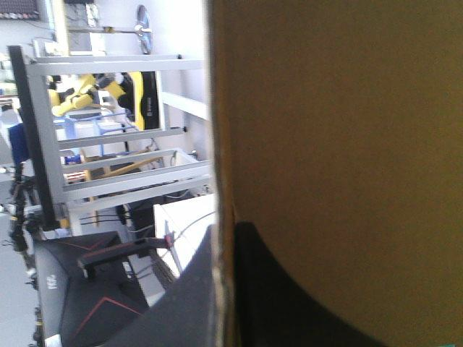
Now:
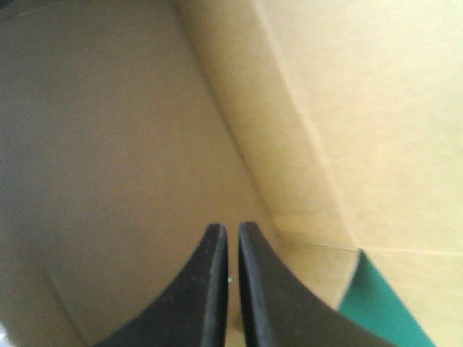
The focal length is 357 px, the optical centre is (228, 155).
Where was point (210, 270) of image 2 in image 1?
on the gripper
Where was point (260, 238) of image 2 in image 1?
on the gripper
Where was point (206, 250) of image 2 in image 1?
on the gripper
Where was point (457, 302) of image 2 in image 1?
out of view
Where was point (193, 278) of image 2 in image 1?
on the gripper
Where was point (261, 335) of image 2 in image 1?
on the gripper
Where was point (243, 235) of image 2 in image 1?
on the gripper
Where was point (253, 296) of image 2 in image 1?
on the gripper
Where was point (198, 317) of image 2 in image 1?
on the gripper
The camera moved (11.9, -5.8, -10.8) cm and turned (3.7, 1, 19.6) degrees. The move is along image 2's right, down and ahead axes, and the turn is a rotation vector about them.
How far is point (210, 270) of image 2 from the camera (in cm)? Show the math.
In image 1: it moves with the camera, so can't triangulate
Depth by eye ≈ 8.6 cm
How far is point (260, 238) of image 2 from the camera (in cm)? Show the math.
In image 1: it moves with the camera, so can't triangulate
Depth by eye ≈ 10.4 cm
